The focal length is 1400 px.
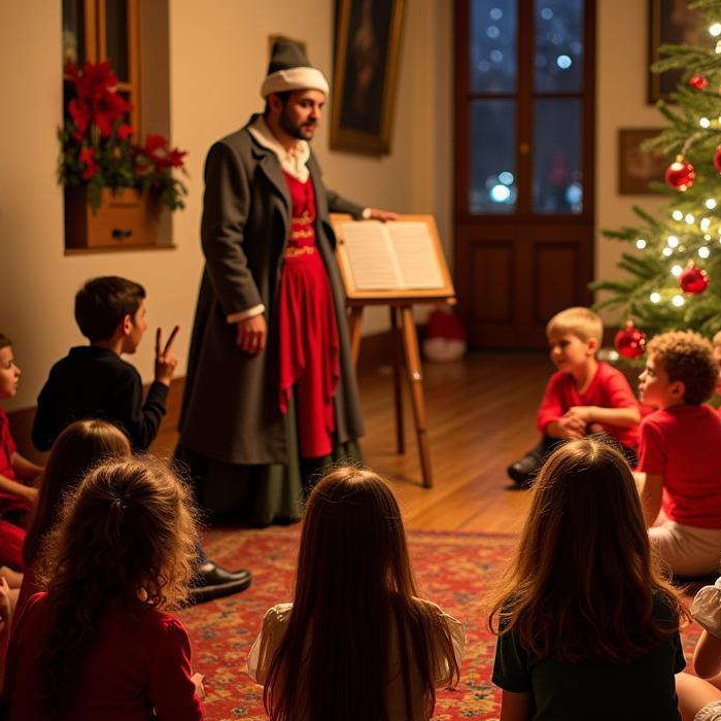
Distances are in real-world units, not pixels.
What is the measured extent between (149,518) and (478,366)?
25.0 ft

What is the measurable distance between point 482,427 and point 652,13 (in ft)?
13.7

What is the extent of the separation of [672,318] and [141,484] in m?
3.20

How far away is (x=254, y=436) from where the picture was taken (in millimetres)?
4844

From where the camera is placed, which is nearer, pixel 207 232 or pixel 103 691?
pixel 103 691

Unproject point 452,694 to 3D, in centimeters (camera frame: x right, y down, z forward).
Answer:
(21, 75, 311)

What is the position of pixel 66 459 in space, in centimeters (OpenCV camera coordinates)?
(-57, 19, 273)

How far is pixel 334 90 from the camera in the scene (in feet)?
28.2

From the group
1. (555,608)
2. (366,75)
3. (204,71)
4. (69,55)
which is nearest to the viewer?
(555,608)

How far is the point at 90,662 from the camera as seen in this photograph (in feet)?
7.22

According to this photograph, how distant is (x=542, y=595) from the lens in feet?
7.19

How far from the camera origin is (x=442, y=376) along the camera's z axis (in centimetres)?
921

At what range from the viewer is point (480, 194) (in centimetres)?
1059

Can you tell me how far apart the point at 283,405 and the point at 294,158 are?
90 cm

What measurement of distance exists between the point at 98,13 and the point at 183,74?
2.14 ft

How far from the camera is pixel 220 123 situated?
7.00m

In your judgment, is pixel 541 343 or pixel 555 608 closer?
pixel 555 608

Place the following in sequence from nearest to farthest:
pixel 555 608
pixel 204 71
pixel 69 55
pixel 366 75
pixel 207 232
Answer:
1. pixel 555 608
2. pixel 207 232
3. pixel 69 55
4. pixel 204 71
5. pixel 366 75

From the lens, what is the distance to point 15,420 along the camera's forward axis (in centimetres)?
516

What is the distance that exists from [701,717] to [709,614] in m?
0.30

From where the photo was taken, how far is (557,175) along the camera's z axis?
10.4 meters

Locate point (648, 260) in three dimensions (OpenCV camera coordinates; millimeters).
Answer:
(1058, -369, 5097)

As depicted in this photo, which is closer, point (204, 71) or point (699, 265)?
point (699, 265)
